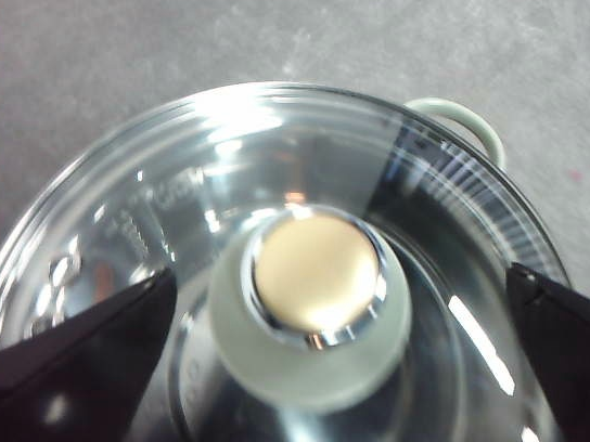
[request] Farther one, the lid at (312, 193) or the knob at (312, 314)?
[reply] The lid.
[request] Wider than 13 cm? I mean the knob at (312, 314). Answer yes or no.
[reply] No.
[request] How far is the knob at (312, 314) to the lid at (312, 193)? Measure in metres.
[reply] About 0.140 m.
